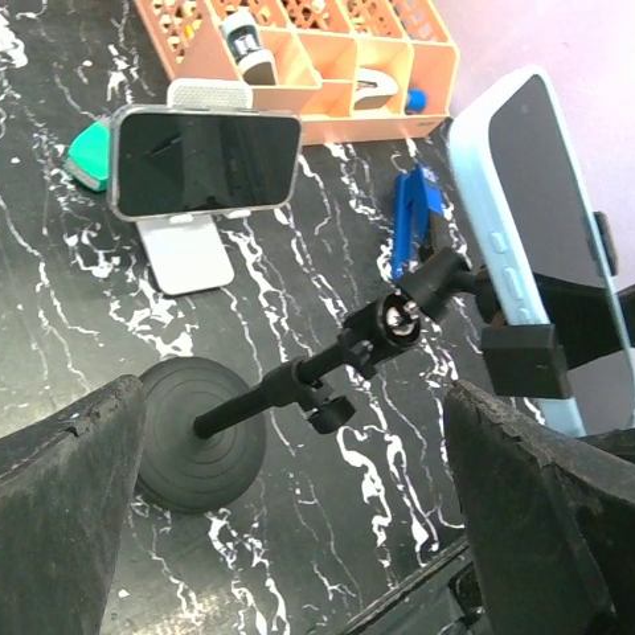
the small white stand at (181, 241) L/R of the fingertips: Left
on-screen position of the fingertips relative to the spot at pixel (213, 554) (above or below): Above
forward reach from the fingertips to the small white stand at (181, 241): 0.27 metres
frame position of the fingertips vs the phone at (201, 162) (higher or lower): Lower
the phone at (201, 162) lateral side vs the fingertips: Left
